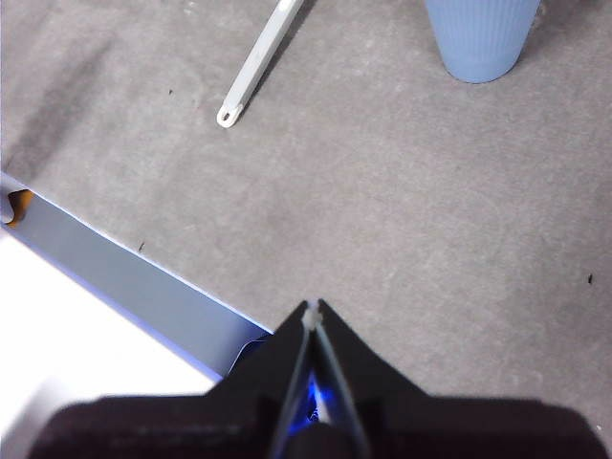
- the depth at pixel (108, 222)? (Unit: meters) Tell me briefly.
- Estimated at 0.414 m.
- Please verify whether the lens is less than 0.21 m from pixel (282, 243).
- no
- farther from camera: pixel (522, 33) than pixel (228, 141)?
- no
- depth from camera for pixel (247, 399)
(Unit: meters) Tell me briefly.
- Its depth is about 0.058 m.
